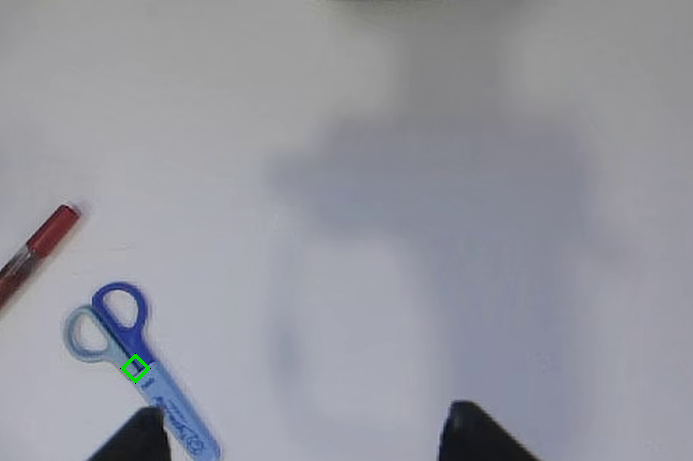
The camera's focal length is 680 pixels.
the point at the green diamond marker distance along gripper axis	0.24 m
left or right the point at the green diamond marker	left
